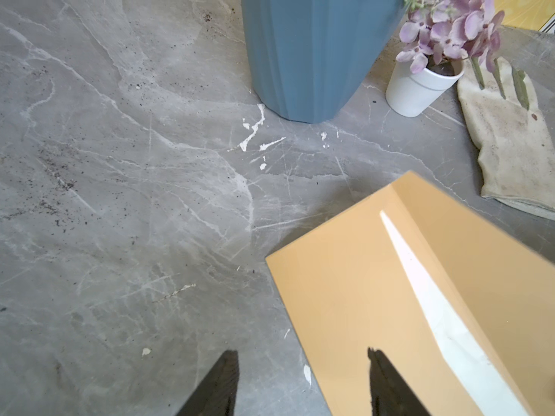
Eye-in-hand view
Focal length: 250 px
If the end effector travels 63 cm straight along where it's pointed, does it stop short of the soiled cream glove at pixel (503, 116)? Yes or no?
no
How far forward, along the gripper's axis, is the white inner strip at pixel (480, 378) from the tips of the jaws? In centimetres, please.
approximately 6.4 cm
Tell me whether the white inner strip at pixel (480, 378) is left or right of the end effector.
right
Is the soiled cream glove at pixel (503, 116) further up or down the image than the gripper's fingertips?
up
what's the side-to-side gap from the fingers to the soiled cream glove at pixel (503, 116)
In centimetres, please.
26.2 cm to the right
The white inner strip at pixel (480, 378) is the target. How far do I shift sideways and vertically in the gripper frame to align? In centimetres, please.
14.3 cm to the right, 10.7 cm down
